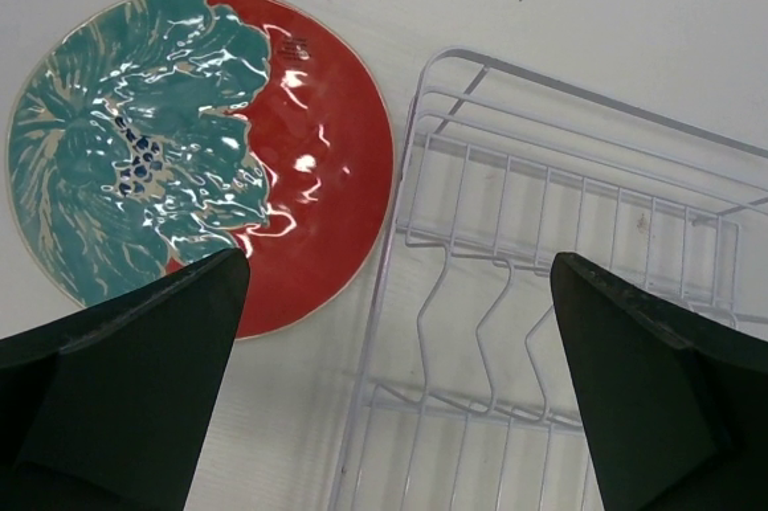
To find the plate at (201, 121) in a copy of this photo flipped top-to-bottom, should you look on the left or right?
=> left
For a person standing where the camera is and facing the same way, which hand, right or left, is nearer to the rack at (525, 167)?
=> right
